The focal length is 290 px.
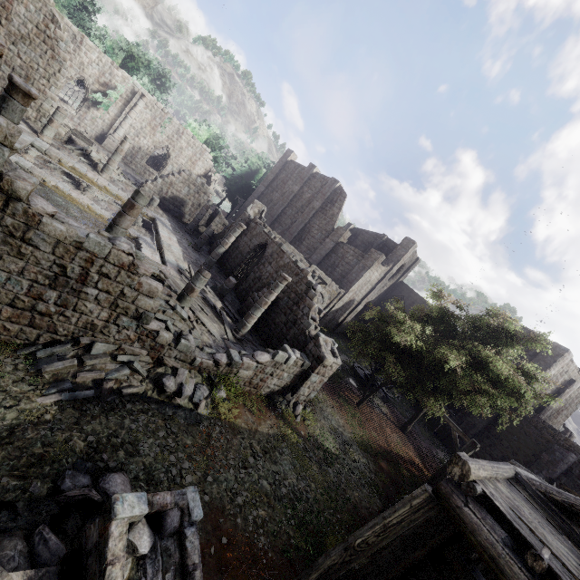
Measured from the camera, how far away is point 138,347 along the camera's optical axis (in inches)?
353

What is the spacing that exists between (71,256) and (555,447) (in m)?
32.2

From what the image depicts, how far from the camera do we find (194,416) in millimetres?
9289

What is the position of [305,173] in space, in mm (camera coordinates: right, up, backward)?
(1994, 14644, -36469)

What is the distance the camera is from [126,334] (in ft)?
28.1

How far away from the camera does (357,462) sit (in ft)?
45.8

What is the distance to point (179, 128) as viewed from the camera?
31141 millimetres

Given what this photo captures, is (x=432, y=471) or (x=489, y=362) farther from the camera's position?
(x=432, y=471)

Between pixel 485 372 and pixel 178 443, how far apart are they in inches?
790

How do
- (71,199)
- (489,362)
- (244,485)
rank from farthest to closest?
(489,362)
(71,199)
(244,485)

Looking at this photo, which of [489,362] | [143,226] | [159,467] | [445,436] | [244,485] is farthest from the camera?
[445,436]

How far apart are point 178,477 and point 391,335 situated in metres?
14.9

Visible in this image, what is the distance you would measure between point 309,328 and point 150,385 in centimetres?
811

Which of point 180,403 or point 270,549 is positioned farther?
point 180,403

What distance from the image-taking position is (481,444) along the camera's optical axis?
25625mm

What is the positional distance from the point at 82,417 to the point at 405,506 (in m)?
7.48

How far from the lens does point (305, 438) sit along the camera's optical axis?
12.7m

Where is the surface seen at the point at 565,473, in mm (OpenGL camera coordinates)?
(20080, -13398, -21172)

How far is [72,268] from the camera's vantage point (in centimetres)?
706

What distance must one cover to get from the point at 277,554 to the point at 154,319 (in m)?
7.39

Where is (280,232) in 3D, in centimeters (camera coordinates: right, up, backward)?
(-120, 723, -3644)

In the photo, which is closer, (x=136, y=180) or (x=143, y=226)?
(x=143, y=226)

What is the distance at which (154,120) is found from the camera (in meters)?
29.9
